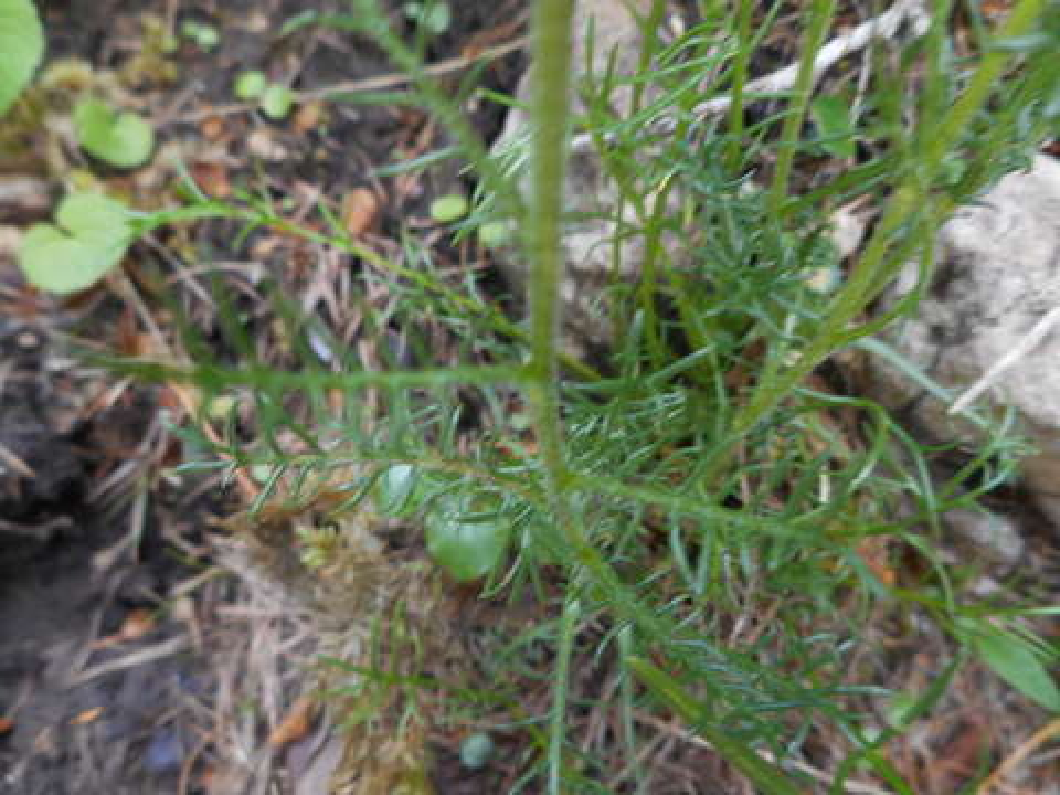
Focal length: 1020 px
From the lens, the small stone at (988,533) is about 21 centimetres away.
